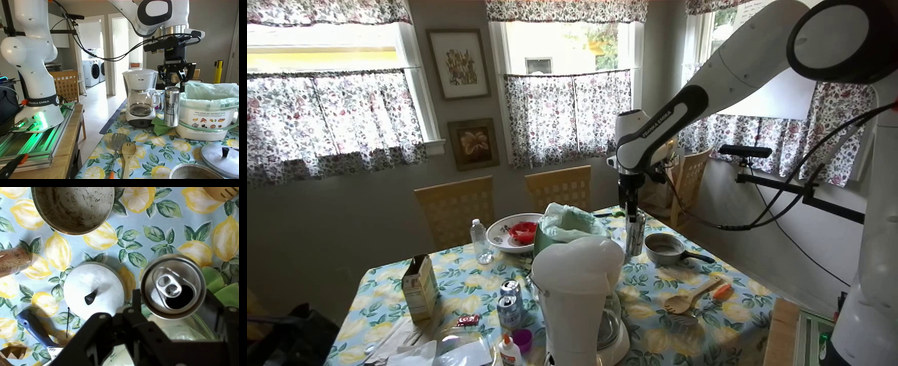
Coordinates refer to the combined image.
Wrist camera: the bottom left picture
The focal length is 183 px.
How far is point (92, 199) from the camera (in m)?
0.398
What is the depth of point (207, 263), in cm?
41.1
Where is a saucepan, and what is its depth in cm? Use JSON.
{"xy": [75, 206], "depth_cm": 40.6}
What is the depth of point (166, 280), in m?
0.158
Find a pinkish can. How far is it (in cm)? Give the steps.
Position in the image: (2, 265)
Edge pixels: (0, 250), (6, 275)
Apparent size = sqrt((6 - 0)**2 + (275 - 250)**2) = 26 px
Real size ~ 5.4 cm
Depth = focal length * real size / apparent size = 183 * 5.4 / 26 = 38.0 cm
